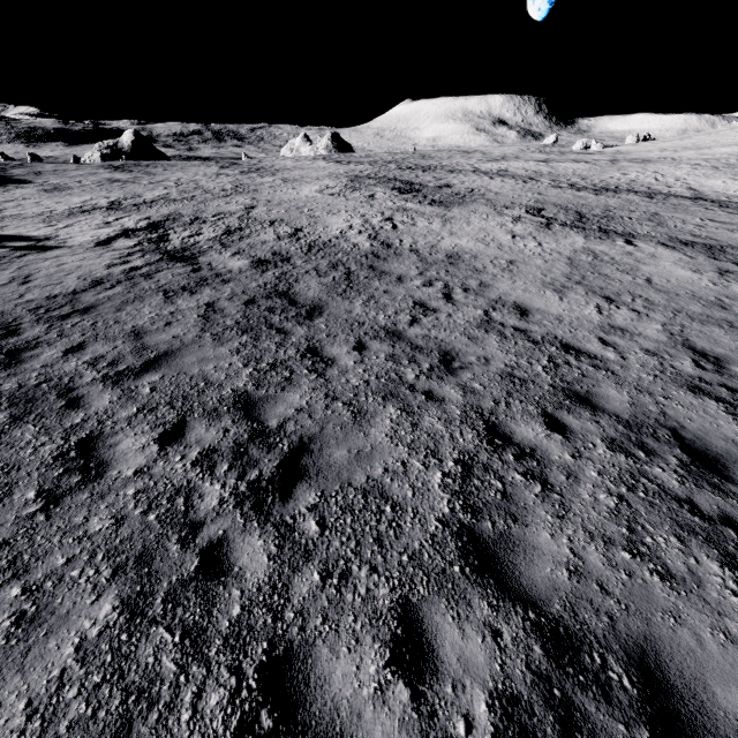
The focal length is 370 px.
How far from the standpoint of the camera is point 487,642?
3.08m

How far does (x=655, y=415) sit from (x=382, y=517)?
207 inches

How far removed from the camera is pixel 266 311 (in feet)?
32.1

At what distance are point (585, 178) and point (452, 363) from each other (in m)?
44.9

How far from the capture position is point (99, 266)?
13.1 metres

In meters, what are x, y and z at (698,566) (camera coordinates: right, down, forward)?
(3.38, 2.03, 3.79)

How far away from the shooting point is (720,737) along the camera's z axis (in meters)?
2.61

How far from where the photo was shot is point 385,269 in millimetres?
13617

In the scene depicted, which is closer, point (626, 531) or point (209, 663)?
point (209, 663)

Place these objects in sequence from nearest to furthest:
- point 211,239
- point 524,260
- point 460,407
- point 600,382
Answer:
1. point 460,407
2. point 600,382
3. point 524,260
4. point 211,239

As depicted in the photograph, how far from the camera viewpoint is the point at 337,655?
2.96m

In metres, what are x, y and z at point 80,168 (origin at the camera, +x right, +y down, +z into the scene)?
(-38.38, -26.58, 49.03)

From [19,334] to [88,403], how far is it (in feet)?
13.1

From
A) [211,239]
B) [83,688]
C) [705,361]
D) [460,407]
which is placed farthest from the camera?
[211,239]

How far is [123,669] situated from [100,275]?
42.6ft

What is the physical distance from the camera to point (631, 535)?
409cm

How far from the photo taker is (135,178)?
139 feet

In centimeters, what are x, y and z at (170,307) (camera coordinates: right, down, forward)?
(-529, -164, 981)

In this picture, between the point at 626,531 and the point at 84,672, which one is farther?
the point at 626,531

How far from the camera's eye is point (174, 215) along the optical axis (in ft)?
75.2

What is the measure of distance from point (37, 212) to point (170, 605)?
99.8 feet

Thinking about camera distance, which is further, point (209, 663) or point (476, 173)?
point (476, 173)

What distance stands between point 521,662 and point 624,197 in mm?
35677
